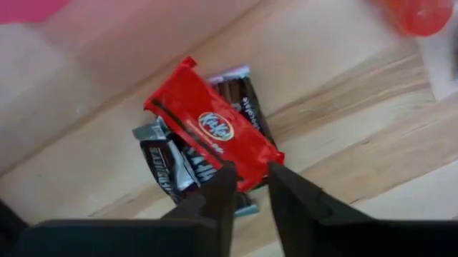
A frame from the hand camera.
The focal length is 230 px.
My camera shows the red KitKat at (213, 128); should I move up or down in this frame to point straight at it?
Up
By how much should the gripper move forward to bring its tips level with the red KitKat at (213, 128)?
Roughly 0.017 meters
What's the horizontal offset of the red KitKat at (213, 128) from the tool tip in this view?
0.019 meters left
